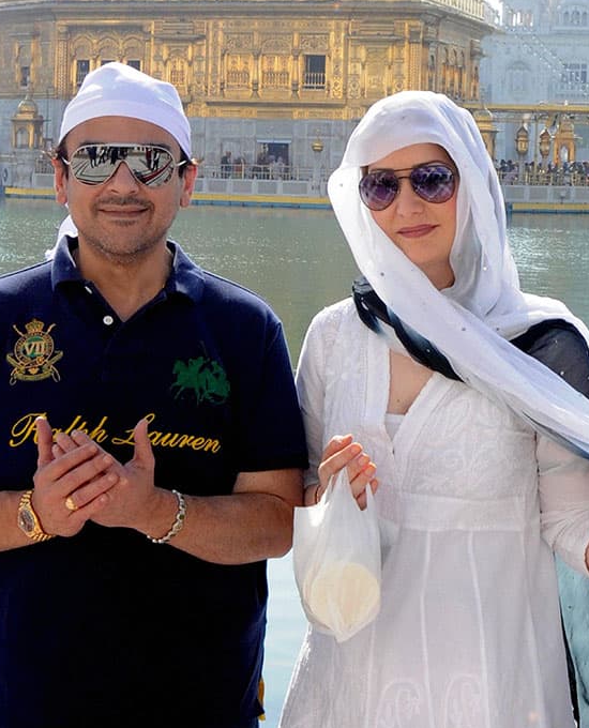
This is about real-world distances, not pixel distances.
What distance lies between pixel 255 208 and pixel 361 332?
109ft

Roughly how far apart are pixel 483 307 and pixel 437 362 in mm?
134

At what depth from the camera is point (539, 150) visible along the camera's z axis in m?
41.7

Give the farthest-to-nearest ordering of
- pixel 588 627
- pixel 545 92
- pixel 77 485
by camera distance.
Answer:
1. pixel 545 92
2. pixel 588 627
3. pixel 77 485

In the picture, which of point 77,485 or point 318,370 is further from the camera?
point 318,370

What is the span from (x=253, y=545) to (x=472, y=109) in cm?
4091

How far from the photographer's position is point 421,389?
2430mm

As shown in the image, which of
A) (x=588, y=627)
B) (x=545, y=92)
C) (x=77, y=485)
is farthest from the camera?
(x=545, y=92)

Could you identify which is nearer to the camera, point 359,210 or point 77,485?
point 77,485

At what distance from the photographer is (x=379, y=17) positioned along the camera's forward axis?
136ft

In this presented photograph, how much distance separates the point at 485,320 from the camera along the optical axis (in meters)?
2.44

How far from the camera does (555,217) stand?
110 feet

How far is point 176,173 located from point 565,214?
109 feet

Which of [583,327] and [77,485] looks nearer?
[77,485]

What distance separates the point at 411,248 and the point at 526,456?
353 millimetres

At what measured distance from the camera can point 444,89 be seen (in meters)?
44.1

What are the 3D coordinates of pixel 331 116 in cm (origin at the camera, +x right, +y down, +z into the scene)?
(95, -635, 4240)

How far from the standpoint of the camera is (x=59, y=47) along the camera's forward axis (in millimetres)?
45284

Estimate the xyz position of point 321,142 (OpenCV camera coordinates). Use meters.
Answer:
(0.69, -5.62, 42.15)

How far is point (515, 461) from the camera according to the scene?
2.41 meters

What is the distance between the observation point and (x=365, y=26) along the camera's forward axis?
137 ft

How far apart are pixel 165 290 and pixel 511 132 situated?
65.3 meters

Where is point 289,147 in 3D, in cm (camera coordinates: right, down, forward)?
(-13, -562, 4300)
